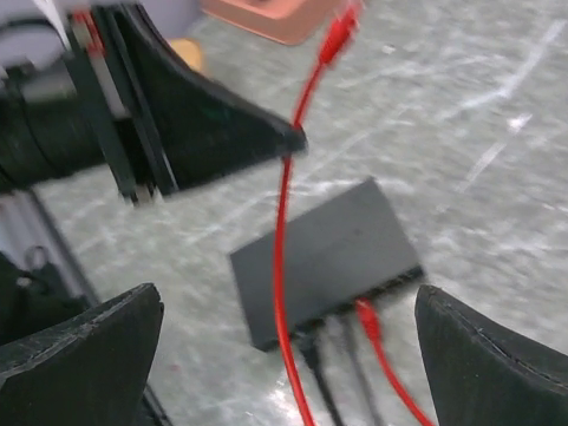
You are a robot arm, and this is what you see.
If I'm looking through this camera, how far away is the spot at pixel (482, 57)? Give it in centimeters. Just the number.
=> 46.6
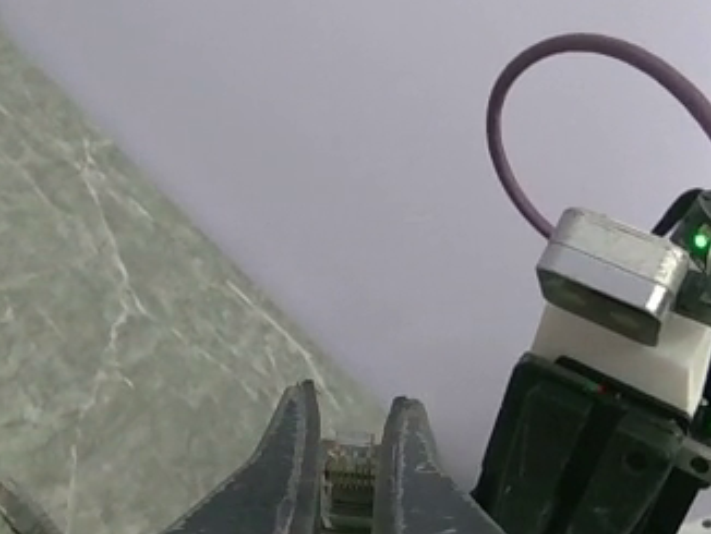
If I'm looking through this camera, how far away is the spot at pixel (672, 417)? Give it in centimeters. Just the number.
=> 27.8
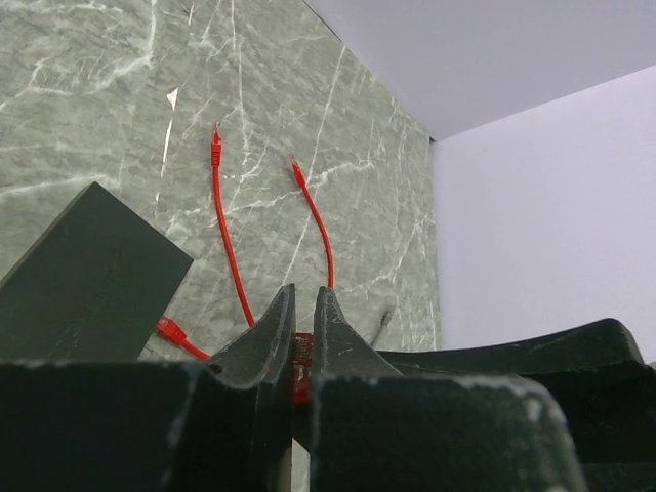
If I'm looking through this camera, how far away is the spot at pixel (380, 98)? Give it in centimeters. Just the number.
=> 75.3
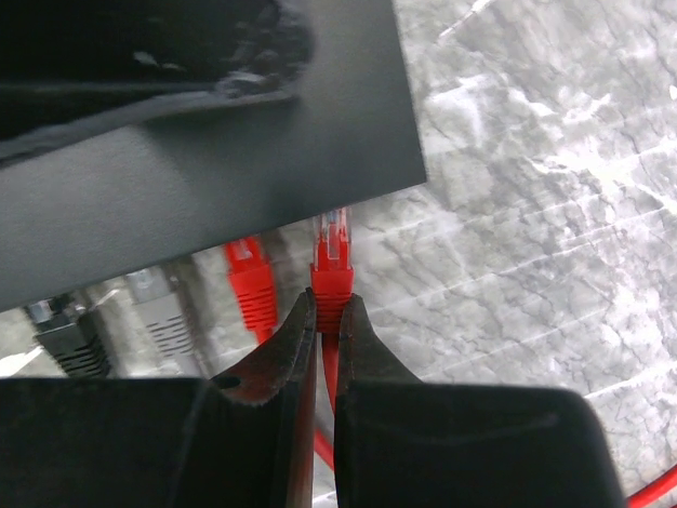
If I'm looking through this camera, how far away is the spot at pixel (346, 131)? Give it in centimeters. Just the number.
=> 11.4
